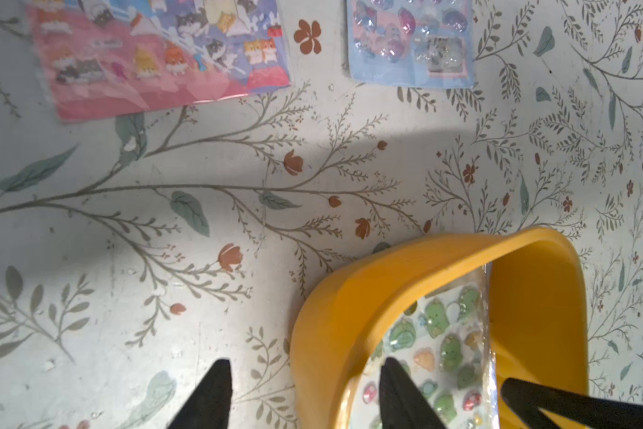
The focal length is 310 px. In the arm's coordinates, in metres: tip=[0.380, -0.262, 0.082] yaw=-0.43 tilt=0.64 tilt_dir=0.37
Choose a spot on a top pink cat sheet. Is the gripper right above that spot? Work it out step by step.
Top pink cat sheet: pixel (152, 11)
Spot straight below the gripper: (245, 307)
Error right in the picture ≈ -0.039 m
Error up in the picture ≈ 0.121 m
Picture right, in the arm's axes = (cos(yaw), sin(yaw)) = (cos(-0.43), sin(-0.43)) = (0.909, -0.417)
Picture up, in the arm's axes = (-sin(yaw), cos(yaw)) = (0.417, 0.909)
Move = error right · picture right + error up · picture up = -0.039 · (0.909, -0.417) + 0.121 · (0.417, 0.909) = (0.015, 0.126) m
New position = tip + move = (0.380, -0.262) + (0.015, 0.126) = (0.395, -0.136) m
Distance to move = √(0.015² + 0.126²) = 0.127 m
Lined up (within 0.02 m)? 0.127 ≥ 0.02, so no
